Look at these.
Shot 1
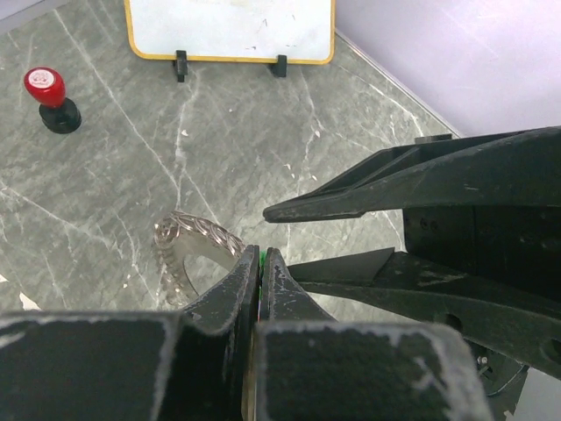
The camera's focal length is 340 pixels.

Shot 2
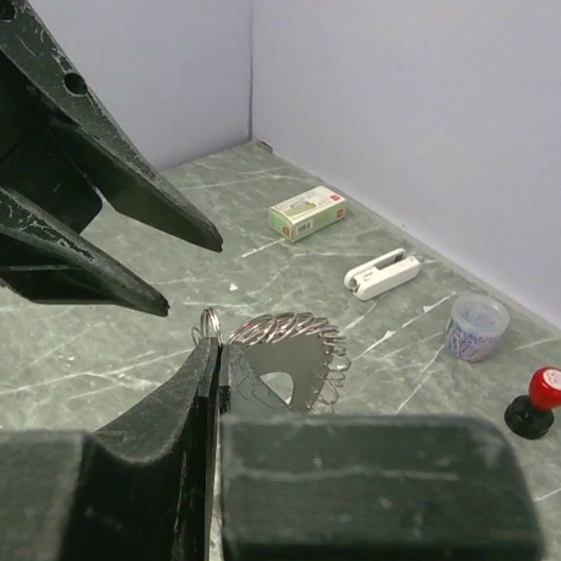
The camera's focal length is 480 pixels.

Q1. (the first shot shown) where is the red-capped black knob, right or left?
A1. left

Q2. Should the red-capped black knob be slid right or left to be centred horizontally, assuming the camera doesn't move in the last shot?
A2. left

